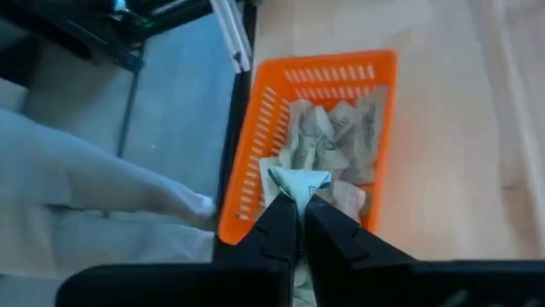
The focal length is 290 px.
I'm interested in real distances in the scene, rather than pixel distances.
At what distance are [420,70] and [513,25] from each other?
0.069 meters

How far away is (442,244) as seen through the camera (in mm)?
197

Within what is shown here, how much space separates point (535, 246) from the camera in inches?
6.88

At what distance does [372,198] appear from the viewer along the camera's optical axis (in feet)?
0.657

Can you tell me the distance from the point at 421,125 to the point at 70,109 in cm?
209.1

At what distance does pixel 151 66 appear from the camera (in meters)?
1.496

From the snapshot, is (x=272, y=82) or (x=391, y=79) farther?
(x=272, y=82)

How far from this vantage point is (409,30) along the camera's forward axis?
0.826 ft

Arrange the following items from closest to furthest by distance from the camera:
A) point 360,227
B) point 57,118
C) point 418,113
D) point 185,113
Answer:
point 360,227 < point 418,113 < point 185,113 < point 57,118

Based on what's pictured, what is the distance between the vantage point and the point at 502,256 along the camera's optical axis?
0.181 metres

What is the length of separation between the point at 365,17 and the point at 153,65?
4.751ft

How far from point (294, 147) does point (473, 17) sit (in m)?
0.179

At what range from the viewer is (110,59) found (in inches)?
61.27

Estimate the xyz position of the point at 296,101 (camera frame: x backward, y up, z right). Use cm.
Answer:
(-26.3, 4.8, 2.2)

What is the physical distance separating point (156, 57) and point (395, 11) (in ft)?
4.848

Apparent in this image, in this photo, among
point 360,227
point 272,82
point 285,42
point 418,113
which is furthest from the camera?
point 285,42

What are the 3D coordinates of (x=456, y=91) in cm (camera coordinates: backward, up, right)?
(-22.0, 4.8, 14.2)

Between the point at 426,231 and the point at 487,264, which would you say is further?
the point at 426,231

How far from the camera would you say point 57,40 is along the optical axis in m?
1.663

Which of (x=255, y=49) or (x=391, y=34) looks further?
(x=255, y=49)

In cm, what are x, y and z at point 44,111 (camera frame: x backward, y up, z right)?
(-192.9, 28.8, -154.7)

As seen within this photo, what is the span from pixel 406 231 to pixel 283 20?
0.253 m

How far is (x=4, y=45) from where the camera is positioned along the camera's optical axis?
2012mm
